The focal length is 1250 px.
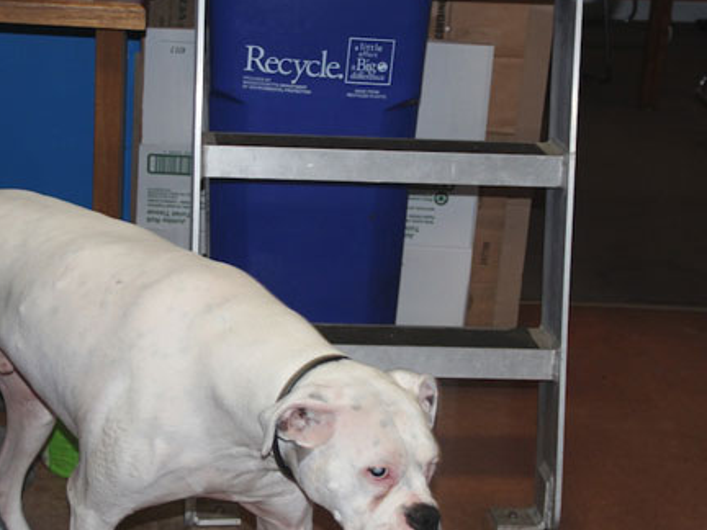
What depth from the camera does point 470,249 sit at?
10.4 ft

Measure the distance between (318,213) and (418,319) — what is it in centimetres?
64

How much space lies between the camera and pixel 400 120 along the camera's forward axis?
2666 millimetres

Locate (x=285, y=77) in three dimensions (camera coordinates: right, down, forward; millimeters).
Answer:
(-141, -388, 2574)

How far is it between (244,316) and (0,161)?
69.2 inches

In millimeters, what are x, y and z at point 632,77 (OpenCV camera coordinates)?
(1389, -934, 6274)

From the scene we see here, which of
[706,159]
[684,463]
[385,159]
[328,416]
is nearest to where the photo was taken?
[328,416]

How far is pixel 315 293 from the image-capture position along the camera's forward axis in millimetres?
2760

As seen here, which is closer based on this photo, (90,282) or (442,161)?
(90,282)

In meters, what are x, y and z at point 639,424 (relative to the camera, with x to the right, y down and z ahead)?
(0.68, 0.38, 2.98)

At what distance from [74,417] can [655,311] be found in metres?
2.33

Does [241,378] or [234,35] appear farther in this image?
[234,35]

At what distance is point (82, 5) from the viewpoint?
2287 millimetres

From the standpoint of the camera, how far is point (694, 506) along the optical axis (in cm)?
265

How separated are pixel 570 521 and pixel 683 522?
23cm

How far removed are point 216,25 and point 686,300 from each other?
6.07 ft

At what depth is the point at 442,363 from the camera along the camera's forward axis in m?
2.36

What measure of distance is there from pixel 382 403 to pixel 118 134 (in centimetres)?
111

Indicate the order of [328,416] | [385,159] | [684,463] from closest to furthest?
[328,416] → [385,159] → [684,463]

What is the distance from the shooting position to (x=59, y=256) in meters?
1.74

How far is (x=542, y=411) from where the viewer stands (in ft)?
8.34

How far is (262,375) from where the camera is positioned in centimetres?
153
